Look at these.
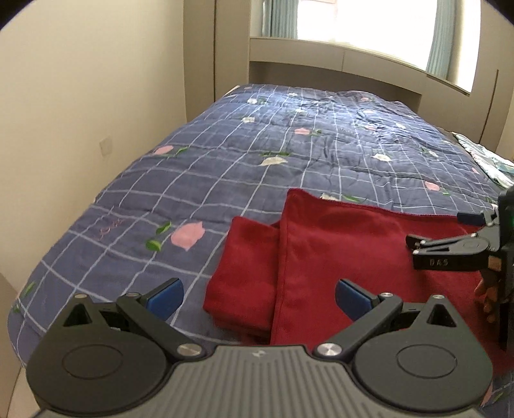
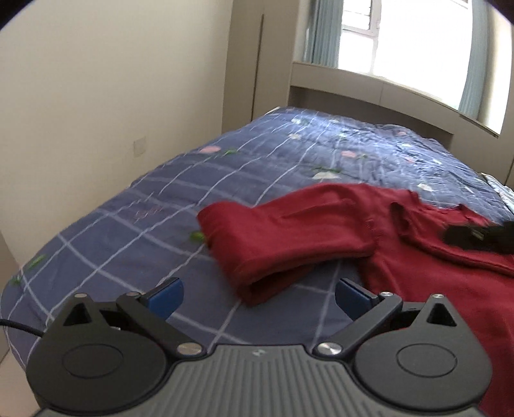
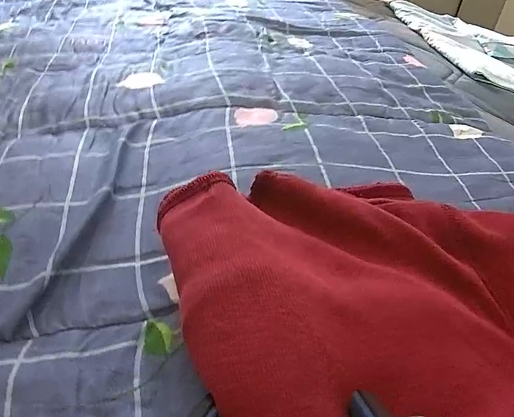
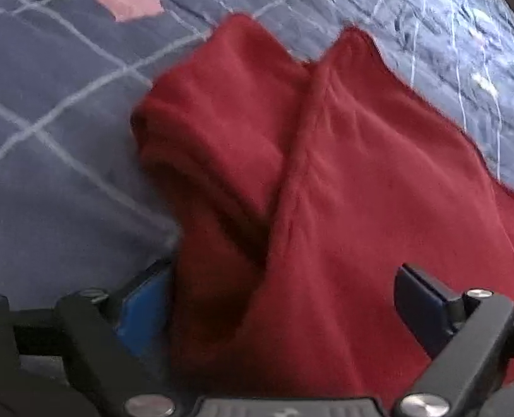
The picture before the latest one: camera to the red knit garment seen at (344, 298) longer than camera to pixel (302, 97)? no
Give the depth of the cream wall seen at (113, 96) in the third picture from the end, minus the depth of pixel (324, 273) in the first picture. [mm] 617
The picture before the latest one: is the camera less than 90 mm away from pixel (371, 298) no
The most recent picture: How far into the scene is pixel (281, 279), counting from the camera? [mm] 142
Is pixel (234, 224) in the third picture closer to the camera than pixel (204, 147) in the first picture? yes
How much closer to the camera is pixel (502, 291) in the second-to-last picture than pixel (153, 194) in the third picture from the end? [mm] 103
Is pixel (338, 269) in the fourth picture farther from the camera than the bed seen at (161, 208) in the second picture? no
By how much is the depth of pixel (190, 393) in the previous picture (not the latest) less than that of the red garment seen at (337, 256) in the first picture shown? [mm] 59
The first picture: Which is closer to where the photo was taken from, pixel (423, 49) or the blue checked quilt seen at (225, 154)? blue checked quilt seen at (225, 154)
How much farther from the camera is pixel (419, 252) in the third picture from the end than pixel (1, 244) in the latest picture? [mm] 126
